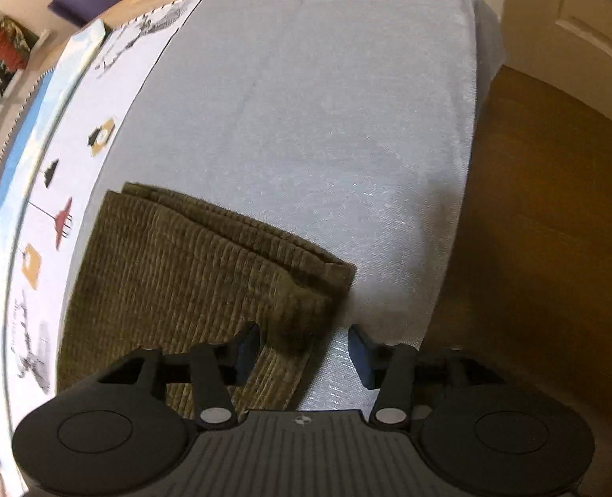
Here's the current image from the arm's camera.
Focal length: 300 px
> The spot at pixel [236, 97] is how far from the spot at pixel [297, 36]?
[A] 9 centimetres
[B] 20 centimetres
A
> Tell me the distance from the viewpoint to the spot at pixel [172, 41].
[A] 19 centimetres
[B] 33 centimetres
B
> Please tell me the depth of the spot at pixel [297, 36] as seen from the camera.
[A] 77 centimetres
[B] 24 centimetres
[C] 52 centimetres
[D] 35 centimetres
B
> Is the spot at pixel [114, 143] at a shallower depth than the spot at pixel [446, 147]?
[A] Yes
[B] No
B
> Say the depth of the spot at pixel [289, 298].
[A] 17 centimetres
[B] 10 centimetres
A
